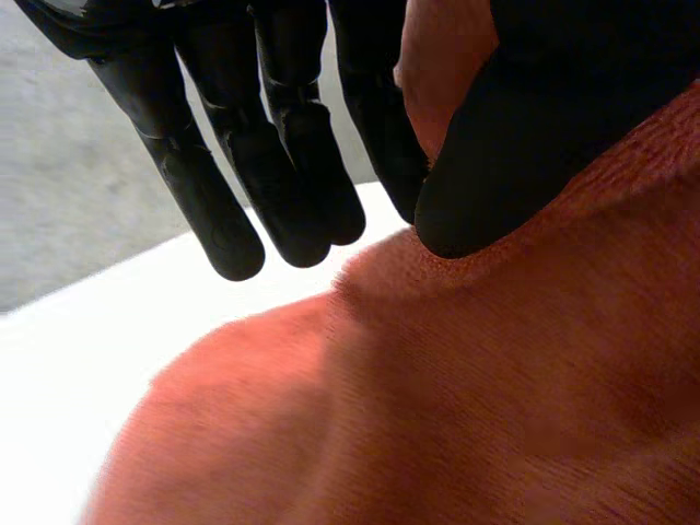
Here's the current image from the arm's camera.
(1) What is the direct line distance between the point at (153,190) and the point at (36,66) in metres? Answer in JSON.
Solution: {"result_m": 0.22}
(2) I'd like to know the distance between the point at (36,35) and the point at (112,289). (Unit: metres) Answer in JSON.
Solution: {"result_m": 0.37}
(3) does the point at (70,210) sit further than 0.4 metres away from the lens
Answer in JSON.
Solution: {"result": true}
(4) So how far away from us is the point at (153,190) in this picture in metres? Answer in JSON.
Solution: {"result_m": 0.71}
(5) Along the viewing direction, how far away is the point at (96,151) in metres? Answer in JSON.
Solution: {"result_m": 0.63}
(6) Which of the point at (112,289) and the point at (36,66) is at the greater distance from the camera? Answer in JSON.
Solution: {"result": "point at (36,66)"}
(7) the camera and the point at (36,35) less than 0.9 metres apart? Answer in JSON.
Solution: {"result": true}
